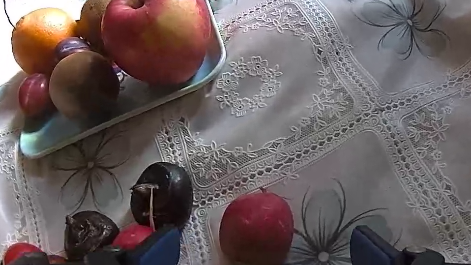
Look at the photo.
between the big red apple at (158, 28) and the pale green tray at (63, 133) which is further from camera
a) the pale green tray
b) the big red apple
a)

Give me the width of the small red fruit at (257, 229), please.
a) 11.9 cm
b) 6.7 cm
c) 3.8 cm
c)

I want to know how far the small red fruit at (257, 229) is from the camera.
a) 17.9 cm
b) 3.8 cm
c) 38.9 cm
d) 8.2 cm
a)

